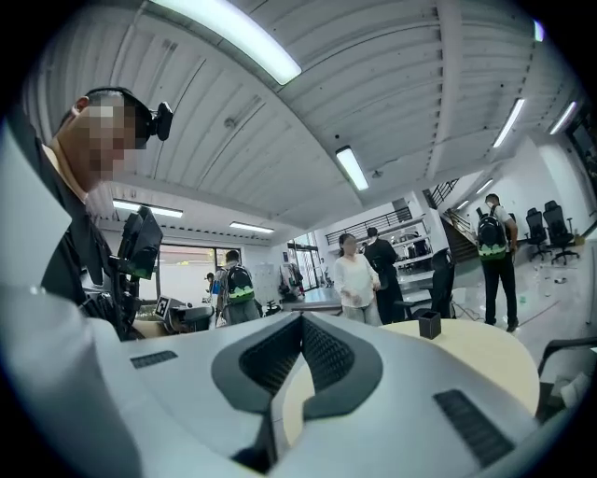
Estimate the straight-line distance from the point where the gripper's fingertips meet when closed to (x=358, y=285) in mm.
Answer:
1511

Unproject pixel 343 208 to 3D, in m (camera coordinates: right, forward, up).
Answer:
(1.245, 3.913, 0.962)

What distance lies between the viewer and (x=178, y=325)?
0.258 metres

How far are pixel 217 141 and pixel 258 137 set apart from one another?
499mm

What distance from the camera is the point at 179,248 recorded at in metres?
3.240

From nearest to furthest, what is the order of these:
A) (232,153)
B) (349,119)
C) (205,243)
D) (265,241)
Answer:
(349,119)
(232,153)
(205,243)
(265,241)

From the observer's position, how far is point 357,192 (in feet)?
10.184

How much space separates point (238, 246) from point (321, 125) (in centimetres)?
427.9

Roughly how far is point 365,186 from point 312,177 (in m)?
0.945

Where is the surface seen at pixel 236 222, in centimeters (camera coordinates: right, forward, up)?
(-135.0, 281.3, 40.9)

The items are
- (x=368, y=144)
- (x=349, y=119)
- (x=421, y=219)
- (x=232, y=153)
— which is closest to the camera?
(x=349, y=119)

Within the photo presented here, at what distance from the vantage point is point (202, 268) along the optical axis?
12.025 ft

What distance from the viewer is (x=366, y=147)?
6.020 ft

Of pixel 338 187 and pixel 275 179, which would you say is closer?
pixel 275 179

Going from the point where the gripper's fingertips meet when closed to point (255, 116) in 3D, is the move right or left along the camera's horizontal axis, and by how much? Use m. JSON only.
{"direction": "left", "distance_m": 0.475}

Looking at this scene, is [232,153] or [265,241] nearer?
[232,153]

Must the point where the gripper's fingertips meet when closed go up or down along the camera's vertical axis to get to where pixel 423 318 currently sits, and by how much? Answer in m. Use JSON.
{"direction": "down", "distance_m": 0.339}

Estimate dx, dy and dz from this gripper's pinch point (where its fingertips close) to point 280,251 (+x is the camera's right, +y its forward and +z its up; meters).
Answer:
(-0.838, 5.748, -0.349)

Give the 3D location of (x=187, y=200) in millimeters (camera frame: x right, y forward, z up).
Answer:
(-1893, 1936, 698)

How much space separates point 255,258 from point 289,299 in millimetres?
2121

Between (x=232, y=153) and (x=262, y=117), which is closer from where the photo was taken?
(x=262, y=117)

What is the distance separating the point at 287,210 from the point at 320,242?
9.600ft

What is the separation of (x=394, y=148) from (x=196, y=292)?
5601 mm

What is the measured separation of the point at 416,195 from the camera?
2809 mm

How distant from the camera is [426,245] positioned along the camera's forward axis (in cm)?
394.9

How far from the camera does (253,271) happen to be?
4249 millimetres

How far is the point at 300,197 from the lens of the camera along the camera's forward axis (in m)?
2.973
